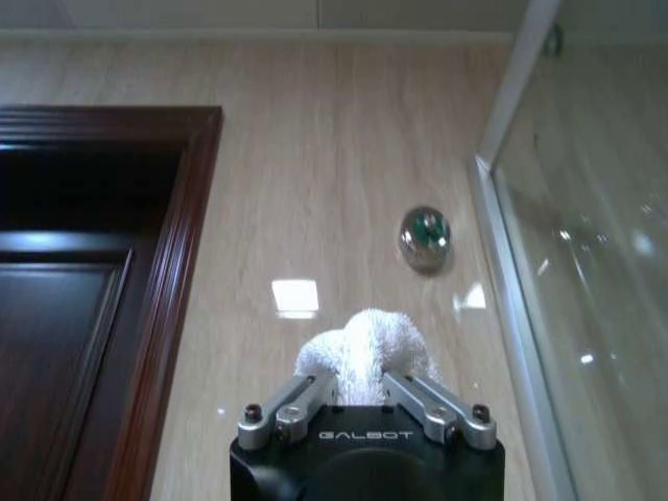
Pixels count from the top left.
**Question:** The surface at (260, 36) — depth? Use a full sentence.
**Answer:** From the viewpoint of this photo, the surface at (260, 36) is 64.5 centimeters away.

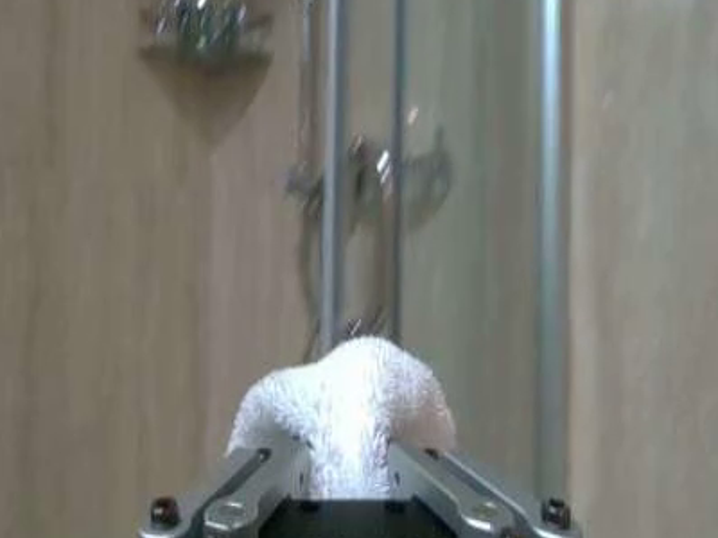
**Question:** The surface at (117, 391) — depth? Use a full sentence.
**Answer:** From the viewpoint of this photo, the surface at (117, 391) is 114.9 centimeters away.

